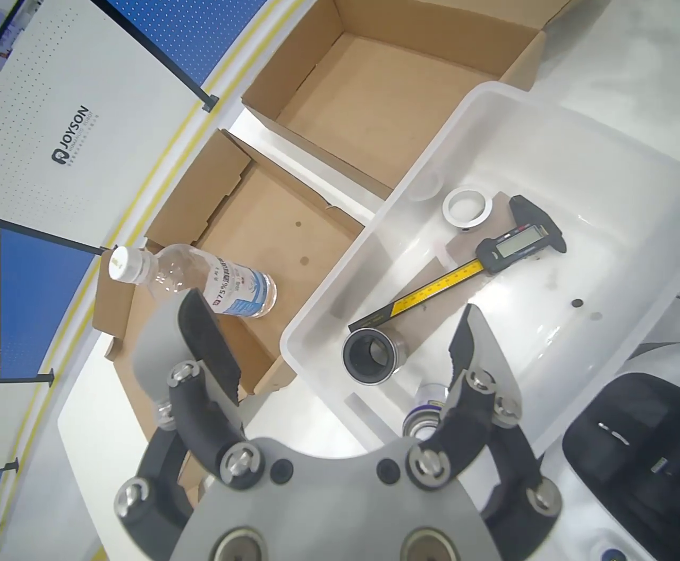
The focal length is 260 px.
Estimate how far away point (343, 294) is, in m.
0.263
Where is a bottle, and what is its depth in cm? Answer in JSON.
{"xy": [232, 289], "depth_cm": 28.4}
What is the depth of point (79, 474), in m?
0.487
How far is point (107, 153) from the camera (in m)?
1.692
